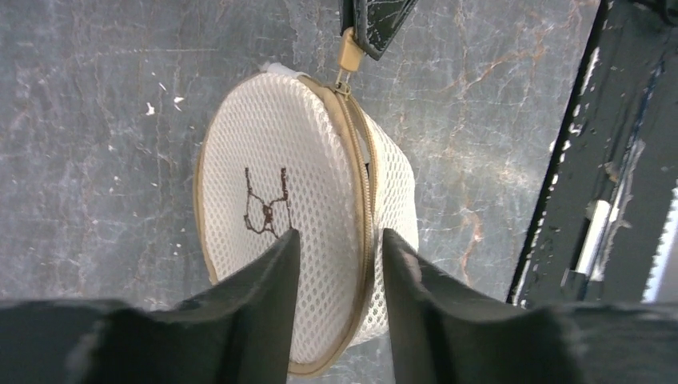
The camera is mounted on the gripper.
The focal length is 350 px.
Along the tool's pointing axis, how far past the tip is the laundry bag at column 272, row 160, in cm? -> Around 4.1 cm.
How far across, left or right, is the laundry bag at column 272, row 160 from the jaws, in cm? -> Left by 3.3 cm.
